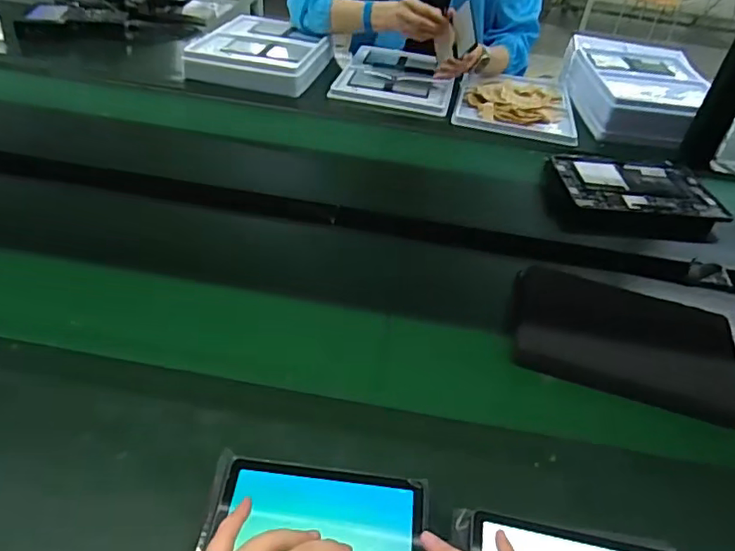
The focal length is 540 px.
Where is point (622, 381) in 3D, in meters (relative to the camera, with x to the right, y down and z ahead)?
(0.283, 0.118, 0.608)

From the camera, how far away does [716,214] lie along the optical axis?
0.862 metres

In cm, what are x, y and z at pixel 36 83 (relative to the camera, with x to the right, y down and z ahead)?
(-63.7, -37.0, 104.1)

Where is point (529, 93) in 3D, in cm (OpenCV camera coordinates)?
(35.9, -40.2, 120.6)

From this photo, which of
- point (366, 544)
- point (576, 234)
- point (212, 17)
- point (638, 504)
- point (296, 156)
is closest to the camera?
point (638, 504)

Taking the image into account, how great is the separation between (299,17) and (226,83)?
0.274m

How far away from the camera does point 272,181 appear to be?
1.061 metres

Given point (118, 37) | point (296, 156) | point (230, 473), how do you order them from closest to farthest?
point (230, 473) → point (296, 156) → point (118, 37)

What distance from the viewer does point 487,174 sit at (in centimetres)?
97.2

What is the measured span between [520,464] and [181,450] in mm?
322

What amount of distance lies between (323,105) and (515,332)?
2.189 ft

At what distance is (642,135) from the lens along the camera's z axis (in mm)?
1046

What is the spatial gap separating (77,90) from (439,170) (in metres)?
0.722

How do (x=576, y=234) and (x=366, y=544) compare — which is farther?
(x=576, y=234)

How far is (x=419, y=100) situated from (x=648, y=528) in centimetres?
88.5

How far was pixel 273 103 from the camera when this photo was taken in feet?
3.615

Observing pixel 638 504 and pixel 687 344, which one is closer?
pixel 638 504

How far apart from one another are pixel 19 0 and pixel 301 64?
0.851m

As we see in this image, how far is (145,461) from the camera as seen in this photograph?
49.9cm

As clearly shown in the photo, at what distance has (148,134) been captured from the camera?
0.990 meters

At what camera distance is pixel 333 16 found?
3.924 ft

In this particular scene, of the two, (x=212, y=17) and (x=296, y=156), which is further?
(x=212, y=17)

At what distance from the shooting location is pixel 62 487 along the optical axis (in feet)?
1.561
